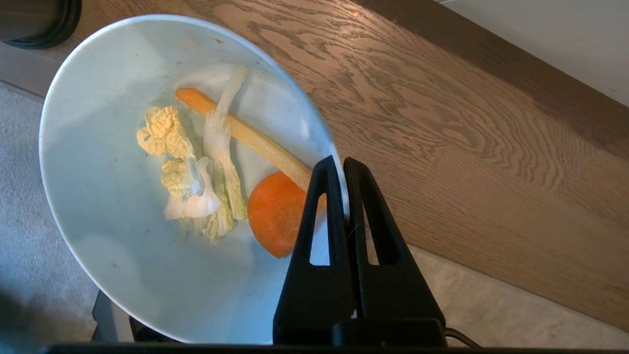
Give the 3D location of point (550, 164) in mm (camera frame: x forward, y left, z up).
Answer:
(731, -547, 35)

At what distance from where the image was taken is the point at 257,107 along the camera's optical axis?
0.145 m

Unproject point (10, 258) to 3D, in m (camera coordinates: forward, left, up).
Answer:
(0.841, 0.823, -0.212)

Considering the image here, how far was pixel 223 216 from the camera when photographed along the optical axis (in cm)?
16.1

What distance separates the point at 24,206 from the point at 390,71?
0.929 m

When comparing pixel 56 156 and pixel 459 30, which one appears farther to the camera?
pixel 459 30

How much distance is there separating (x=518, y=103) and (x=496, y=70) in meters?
0.095

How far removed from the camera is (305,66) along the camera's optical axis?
638mm

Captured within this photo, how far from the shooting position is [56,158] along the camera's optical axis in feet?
0.406

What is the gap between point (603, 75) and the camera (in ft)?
1.546

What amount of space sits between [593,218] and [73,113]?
1052 mm

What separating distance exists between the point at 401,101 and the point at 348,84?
119 mm

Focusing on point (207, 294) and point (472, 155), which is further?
point (472, 155)

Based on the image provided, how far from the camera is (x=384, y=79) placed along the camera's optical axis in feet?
2.131

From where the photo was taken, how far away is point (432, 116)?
682 millimetres

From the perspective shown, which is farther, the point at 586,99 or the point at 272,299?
the point at 586,99

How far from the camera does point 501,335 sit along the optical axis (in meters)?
0.974

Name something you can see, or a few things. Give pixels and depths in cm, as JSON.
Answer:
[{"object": "scraps", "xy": [216, 182], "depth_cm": 15.8}, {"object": "orange slice", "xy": [275, 211], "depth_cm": 15.3}, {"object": "dish", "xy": [98, 196], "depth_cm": 14.2}]
